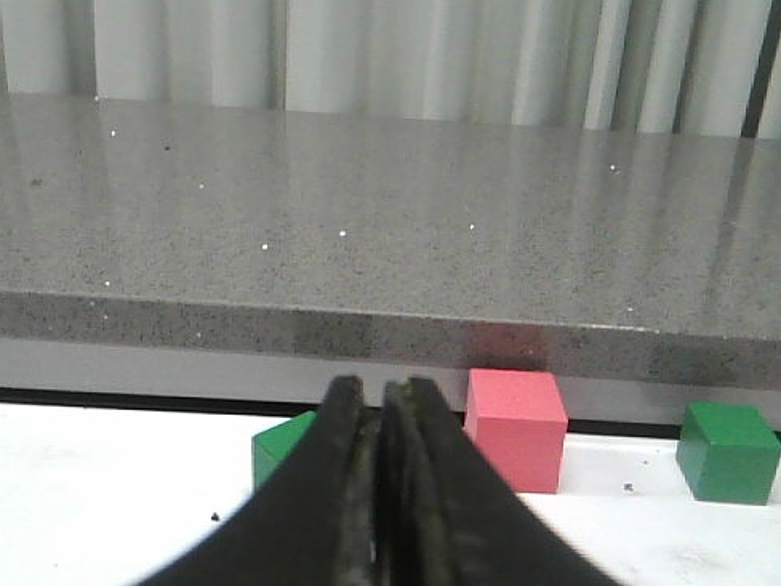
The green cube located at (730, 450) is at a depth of 52.2 centimetres.
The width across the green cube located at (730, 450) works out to 6.8 centimetres.
